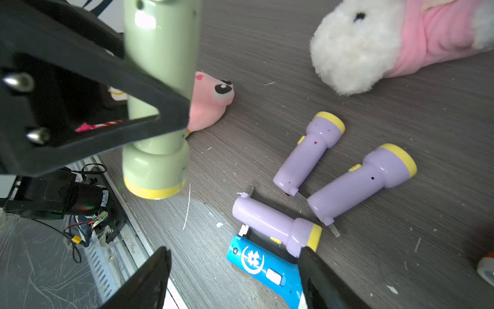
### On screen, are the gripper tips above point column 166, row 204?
no

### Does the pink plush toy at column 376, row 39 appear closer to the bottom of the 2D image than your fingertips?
no

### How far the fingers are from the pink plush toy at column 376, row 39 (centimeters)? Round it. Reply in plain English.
roughly 26 cm

